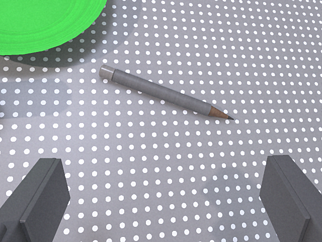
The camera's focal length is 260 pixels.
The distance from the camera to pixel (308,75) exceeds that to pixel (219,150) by 0.04 m.
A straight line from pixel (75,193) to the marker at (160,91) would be 0.10 m long.
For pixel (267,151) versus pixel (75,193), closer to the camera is pixel (75,193).
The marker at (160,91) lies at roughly 0.22 m from the camera.
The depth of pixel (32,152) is 0.20 m.
